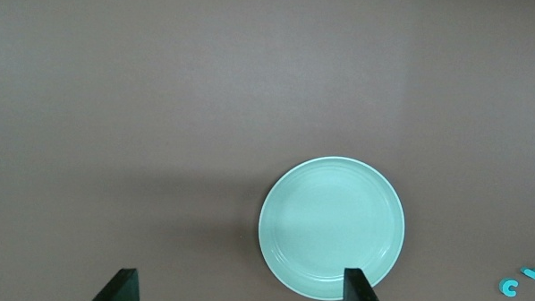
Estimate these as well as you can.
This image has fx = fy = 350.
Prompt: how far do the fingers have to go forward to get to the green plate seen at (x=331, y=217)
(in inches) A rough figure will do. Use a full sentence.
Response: The fingertips would draw even with the green plate seen at (x=331, y=217) after a forward move of 12 inches.

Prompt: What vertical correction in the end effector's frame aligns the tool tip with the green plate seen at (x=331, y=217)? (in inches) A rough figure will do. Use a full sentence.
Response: The up/down move of the end effector in its own frame that lines it up with the green plate seen at (x=331, y=217) is 3 inches down.

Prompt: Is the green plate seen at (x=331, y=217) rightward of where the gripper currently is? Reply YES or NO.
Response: YES

